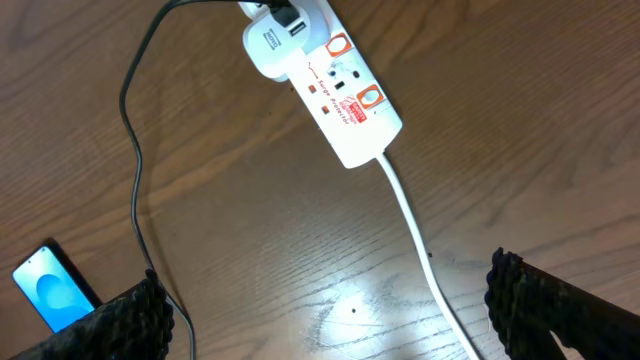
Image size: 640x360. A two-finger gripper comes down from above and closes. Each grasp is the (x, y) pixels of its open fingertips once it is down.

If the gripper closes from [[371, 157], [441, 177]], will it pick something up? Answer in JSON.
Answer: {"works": false, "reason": "slips"}

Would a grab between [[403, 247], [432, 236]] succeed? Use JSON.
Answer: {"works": true}

